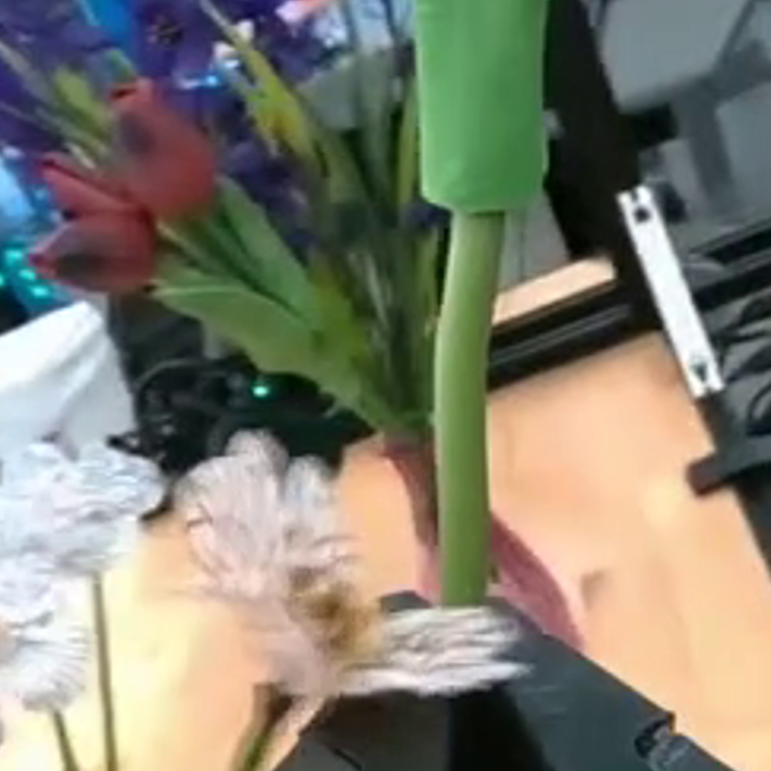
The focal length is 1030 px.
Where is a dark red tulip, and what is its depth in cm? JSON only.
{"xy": [166, 166], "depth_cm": 37.5}
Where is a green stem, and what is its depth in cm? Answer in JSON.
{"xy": [109, 766], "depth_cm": 60.4}
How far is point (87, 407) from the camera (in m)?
2.708
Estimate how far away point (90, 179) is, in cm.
36.9
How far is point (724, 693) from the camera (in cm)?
47.2
